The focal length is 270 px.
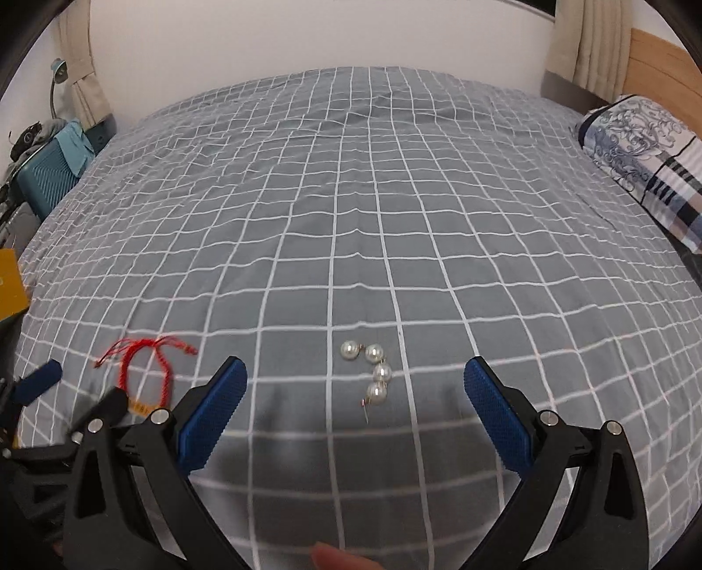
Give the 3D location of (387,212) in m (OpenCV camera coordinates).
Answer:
(0.031, -0.079, 0.286)

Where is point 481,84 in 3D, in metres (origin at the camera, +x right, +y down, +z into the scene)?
(0.401, -0.657, 0.633)

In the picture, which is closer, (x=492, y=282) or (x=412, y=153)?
(x=492, y=282)

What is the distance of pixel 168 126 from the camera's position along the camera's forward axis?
21.95 inches

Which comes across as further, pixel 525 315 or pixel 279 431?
pixel 525 315

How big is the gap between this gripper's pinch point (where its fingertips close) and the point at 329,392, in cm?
4.2

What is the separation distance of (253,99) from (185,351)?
2.369 ft

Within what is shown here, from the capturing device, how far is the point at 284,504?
10.8 cm

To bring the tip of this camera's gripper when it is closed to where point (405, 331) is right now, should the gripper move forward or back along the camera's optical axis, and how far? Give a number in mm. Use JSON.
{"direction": "forward", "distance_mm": 52}

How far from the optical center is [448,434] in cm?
13.2

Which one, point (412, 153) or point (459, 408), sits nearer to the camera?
point (459, 408)

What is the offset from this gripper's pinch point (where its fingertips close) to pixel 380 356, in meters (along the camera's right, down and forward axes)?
(0.012, 0.007, 0.034)

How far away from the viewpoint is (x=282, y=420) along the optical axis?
142 millimetres

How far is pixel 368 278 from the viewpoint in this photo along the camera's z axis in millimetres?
218

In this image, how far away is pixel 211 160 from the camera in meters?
0.421

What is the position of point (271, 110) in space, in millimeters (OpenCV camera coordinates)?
(-214, -430, 537)

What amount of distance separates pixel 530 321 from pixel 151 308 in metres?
0.329

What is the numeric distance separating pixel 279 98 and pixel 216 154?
0.281 meters

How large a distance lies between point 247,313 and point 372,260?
0.373 feet

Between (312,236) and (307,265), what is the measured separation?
0.041 meters

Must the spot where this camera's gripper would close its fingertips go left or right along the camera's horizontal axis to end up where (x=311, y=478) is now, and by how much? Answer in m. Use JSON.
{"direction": "left", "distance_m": 0.027}

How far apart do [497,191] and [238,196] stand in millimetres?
349

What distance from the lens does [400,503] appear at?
0.357 feet

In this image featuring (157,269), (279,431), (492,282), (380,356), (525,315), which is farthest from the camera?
(157,269)

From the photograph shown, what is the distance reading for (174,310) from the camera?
0.643 ft

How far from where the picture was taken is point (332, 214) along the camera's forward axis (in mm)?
283

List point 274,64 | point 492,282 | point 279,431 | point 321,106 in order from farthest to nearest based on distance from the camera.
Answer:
1. point 274,64
2. point 321,106
3. point 492,282
4. point 279,431
